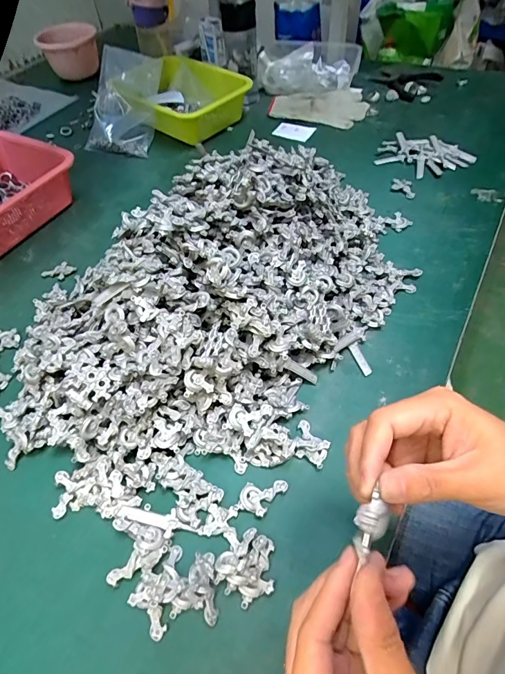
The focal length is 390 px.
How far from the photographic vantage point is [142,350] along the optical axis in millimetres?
382

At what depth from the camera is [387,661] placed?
0.532ft

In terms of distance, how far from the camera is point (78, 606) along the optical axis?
328mm

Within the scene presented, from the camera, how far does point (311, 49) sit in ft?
2.98

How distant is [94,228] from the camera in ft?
2.13

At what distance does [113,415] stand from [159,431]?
48mm

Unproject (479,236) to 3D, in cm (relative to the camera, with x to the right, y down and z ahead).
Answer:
(32.2, -14.2, 56.3)

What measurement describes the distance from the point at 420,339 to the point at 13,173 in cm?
76.3

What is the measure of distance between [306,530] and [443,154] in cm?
64.0

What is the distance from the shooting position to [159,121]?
2.604ft

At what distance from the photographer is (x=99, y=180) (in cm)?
74.2

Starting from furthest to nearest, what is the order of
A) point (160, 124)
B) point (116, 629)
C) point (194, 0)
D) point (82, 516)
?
point (194, 0), point (160, 124), point (82, 516), point (116, 629)

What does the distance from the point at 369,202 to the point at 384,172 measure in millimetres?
81

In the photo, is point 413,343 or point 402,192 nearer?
point 413,343

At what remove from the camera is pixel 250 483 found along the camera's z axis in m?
0.37

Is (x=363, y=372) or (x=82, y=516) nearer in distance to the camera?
(x=82, y=516)

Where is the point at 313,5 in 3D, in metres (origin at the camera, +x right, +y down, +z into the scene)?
(0.344, -1.859, 2.213)

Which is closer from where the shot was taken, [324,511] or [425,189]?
[324,511]

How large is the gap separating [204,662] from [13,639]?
15.8 centimetres

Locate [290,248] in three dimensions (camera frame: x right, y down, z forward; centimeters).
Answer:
(4.1, -9.6, 43.1)

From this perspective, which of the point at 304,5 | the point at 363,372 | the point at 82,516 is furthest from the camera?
the point at 304,5

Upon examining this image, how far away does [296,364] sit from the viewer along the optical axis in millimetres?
427

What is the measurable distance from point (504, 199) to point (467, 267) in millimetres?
186
